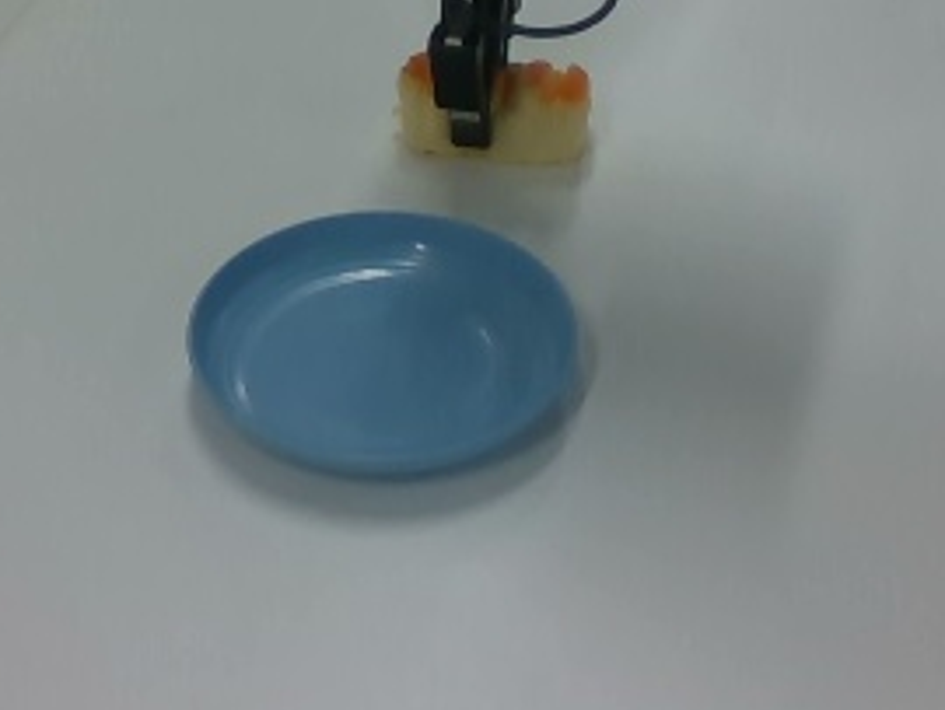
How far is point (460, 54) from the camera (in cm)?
113.4
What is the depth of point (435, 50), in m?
1.138
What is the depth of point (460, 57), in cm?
113.8
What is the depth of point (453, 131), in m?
1.218
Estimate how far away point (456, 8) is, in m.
1.148
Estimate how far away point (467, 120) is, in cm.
120.1
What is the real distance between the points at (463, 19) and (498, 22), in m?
0.033
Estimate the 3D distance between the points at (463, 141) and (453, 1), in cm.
9.7
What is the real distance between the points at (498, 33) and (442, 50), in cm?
4.8
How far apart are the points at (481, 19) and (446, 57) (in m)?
0.032
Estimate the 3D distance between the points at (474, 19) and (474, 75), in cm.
3.1
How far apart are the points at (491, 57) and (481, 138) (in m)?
0.058
